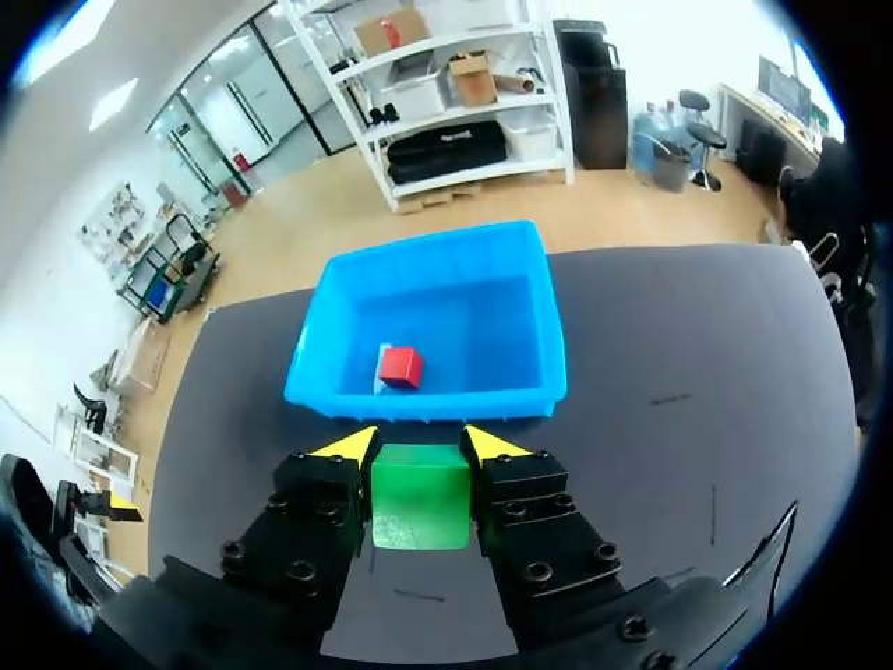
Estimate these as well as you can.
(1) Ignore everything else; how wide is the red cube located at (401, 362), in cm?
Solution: About 3.8 centimeters across.
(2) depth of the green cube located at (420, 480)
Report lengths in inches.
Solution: 3.4 inches, roughly.
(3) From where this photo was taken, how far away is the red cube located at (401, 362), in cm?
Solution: About 26.1 centimeters from the camera.
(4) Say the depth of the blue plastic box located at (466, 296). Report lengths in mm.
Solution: Maybe 316 millimeters.
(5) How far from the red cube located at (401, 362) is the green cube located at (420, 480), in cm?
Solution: I'd say 17.8 centimeters.
